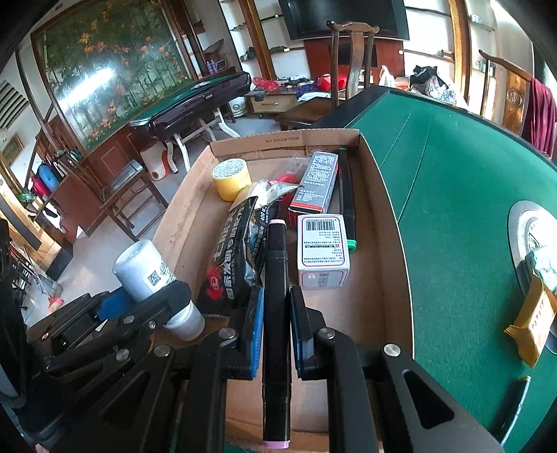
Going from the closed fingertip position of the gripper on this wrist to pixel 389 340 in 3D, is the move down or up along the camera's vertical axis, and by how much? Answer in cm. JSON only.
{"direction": "down", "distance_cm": 3.5}

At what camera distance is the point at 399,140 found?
281 millimetres

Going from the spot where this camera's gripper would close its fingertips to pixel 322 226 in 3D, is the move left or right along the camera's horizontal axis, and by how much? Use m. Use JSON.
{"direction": "right", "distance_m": 0.033}

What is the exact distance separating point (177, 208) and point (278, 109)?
236.6cm

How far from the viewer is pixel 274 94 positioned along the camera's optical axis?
6.585 feet

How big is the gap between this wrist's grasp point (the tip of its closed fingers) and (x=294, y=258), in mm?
59

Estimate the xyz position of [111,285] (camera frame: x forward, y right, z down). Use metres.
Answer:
(1.312, -1.294, 0.380)

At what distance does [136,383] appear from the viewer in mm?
50

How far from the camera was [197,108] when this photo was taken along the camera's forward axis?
1.244 metres

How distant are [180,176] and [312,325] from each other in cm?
220.5

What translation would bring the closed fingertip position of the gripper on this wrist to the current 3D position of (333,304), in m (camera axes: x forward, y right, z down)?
(0.026, 0.043, 0.014)

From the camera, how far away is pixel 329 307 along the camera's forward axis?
0.505 feet

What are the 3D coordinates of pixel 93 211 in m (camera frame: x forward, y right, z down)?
(1.911, -2.189, -0.304)

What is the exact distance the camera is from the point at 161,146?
197.7 cm

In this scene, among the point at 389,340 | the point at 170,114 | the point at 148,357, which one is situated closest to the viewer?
the point at 148,357

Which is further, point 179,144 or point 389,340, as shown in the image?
point 179,144

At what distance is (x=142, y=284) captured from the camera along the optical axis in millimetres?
111

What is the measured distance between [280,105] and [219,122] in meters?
0.819

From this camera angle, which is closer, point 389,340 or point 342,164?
point 389,340

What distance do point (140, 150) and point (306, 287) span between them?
2.833m

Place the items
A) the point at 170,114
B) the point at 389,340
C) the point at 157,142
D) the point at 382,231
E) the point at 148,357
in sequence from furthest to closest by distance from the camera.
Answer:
the point at 157,142, the point at 170,114, the point at 382,231, the point at 389,340, the point at 148,357

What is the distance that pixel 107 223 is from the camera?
6.276 feet

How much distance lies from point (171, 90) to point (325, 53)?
6.584 feet

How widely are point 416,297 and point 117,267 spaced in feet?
0.721

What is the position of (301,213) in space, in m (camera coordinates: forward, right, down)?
(0.178, 0.022, -0.019)

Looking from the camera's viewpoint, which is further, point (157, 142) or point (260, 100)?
point (157, 142)

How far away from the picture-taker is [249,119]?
2.463 metres
